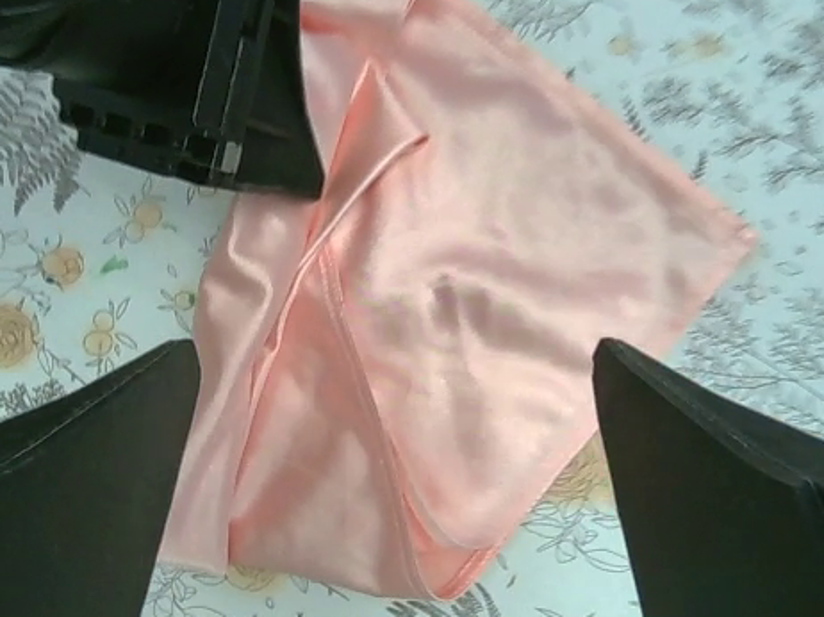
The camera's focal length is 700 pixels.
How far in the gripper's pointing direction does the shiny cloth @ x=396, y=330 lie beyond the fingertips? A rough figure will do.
Approx. 4 in.
